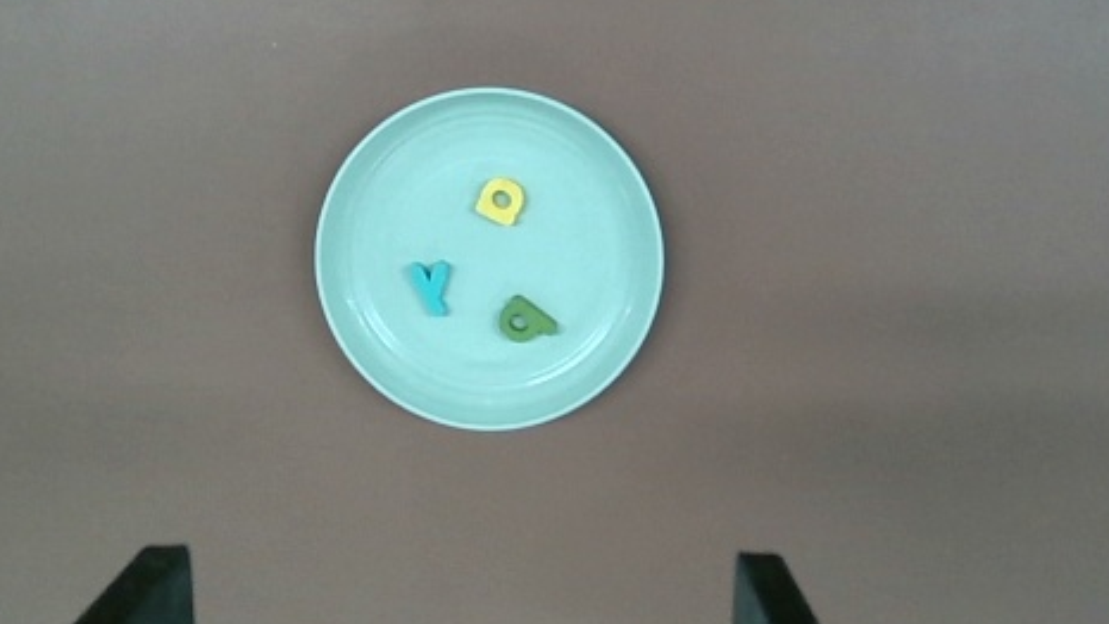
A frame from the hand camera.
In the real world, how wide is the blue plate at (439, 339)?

Just about 0.198 m.

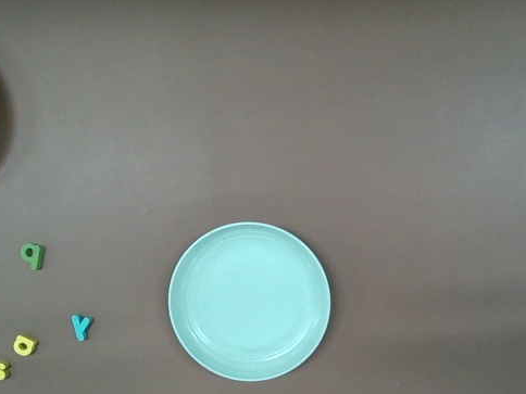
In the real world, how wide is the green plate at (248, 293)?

Just about 0.199 m.

